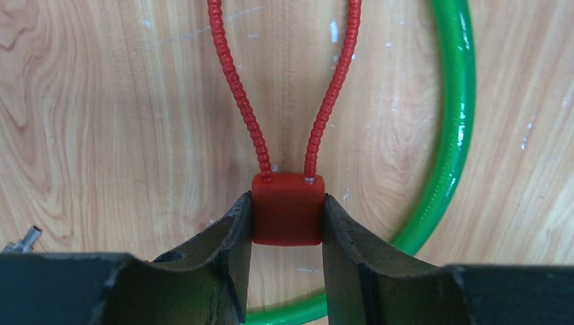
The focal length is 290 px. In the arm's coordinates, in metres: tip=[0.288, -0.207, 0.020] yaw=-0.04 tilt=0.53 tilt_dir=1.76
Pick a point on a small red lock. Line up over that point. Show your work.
Small red lock: pixel (288, 198)
Spot straight below the gripper: (289, 199)
Offset right in the image ≈ 0.001 m
Offset up in the image ≈ 0.009 m
Image right, in the arm's axes = (cos(yaw), sin(yaw)) = (cos(-0.04), sin(-0.04)) = (0.999, -0.040)
Image up, in the arm's axes = (-sin(yaw), cos(yaw)) = (0.040, 0.999)
Move = offset right × image right + offset up × image up = 0.001 × (0.999, -0.040) + 0.009 × (0.040, 0.999) = (0.001, 0.009) m
Target = tip + move = (0.288, -0.207) + (0.001, 0.009) = (0.289, -0.198) m
Distance to move = √(0.001² + 0.009²) = 0.009 m
Lined up to begin with (within 0.02 m)? 0.009 < 0.02, so yes
